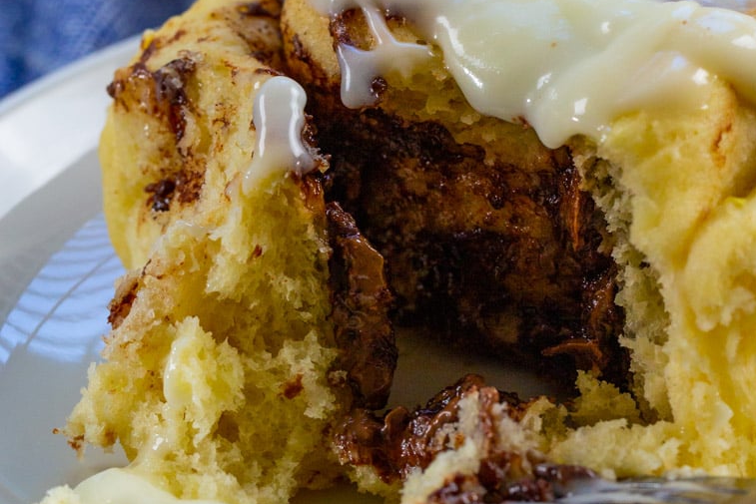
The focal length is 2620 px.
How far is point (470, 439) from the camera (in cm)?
24.2
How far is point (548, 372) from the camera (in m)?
0.27
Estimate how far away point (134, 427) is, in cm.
25.6
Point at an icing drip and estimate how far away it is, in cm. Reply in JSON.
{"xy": [280, 134], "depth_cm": 25.8}
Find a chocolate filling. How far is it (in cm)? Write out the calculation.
Location: (474, 232)
Opposite edges: (287, 51), (625, 367)
Size in pixels = sqrt((625 - 287)^2 + (367 - 51)^2) = 463 px
True size ≈ 4.7 cm
Distance from the camera = focal length * true size / size in pixels = 2620 * 4.7 / 463 = 26.6 cm
